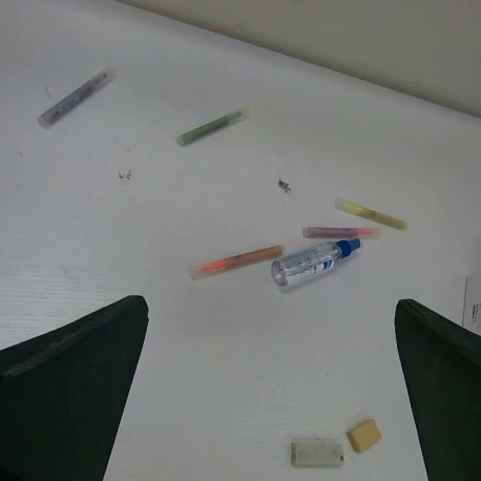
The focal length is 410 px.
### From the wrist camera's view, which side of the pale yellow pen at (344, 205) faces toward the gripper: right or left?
left

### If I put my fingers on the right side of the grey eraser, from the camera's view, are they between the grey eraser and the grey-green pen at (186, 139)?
no

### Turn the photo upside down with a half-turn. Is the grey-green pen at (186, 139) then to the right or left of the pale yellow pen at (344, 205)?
right

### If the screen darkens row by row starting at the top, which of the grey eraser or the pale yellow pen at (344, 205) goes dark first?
the pale yellow pen

